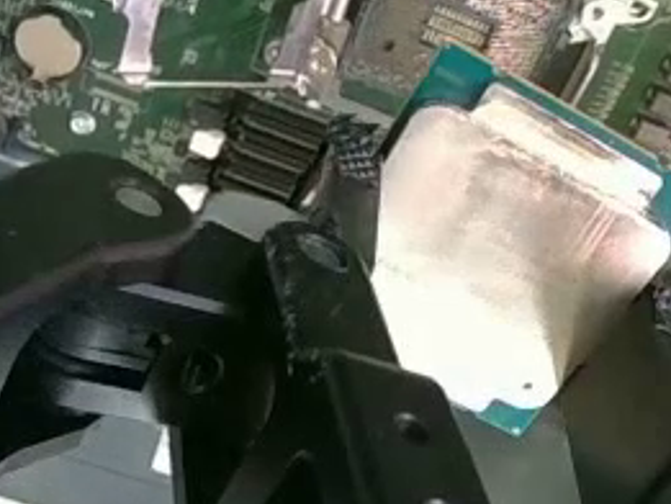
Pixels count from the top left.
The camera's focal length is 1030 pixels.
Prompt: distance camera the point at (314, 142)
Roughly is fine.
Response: Approx. 33 cm.

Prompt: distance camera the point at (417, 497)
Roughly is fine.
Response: Approx. 8 cm.

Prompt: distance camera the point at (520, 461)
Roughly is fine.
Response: Approx. 31 cm.

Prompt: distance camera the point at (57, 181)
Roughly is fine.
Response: Approx. 10 cm.

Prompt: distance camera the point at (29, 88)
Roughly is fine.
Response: Approx. 34 cm.

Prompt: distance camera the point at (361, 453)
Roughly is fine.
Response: Approx. 8 cm.

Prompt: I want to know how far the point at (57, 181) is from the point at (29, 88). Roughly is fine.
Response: Approx. 25 cm.

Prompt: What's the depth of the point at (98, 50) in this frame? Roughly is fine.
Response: Approx. 33 cm.

